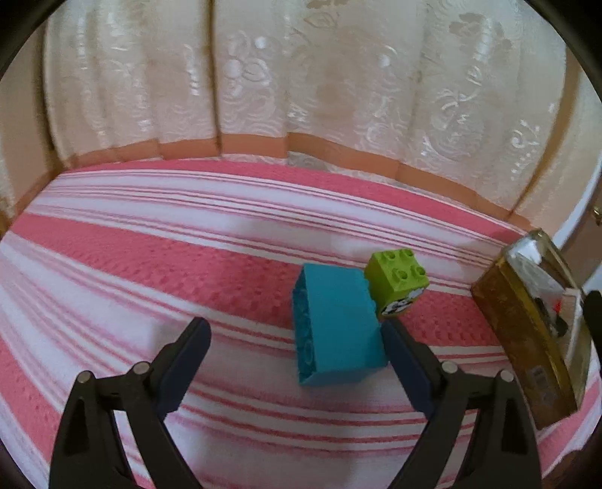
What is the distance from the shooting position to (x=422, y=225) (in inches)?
9.27

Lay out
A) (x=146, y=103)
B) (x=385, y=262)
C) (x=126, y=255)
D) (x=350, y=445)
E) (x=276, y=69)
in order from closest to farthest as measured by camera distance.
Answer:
1. (x=350, y=445)
2. (x=385, y=262)
3. (x=126, y=255)
4. (x=276, y=69)
5. (x=146, y=103)

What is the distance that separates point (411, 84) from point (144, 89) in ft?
1.111

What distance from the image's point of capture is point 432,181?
0.930 ft

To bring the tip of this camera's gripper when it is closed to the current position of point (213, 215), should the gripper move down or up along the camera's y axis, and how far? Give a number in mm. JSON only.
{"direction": "up", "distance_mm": 74}

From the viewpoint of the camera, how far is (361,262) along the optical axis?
183 millimetres

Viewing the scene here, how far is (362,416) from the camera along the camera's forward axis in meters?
0.102

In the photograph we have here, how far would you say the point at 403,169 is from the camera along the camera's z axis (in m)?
0.282

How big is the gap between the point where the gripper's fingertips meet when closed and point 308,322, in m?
0.022

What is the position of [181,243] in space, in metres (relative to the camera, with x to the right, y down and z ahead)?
(-0.093, -0.011, 0.174)

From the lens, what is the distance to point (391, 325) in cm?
9.7

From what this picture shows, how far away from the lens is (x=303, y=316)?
4.72 inches

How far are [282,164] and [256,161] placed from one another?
0.111 feet

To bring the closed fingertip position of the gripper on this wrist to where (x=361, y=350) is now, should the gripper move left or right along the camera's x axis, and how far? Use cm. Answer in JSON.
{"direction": "right", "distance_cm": 3.2}

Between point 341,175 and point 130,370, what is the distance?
0.975 ft

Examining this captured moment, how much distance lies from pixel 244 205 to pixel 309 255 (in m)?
0.086

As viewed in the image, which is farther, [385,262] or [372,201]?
[372,201]

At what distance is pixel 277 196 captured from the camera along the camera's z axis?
0.234 m

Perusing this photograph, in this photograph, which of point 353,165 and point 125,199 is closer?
point 125,199

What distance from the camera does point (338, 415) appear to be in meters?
0.102

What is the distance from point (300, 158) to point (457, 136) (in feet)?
0.751

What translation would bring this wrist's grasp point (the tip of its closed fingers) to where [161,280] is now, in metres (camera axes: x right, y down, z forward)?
(-0.096, -0.018, 0.016)

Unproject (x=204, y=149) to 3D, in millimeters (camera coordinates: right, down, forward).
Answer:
(-120, -145, 269)

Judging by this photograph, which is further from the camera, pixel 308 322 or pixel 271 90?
pixel 271 90

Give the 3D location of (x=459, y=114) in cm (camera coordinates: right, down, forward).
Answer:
(21.4, -18.4, 19.7)

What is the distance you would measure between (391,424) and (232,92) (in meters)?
0.329

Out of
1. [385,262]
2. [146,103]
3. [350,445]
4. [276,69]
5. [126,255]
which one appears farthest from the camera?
[146,103]
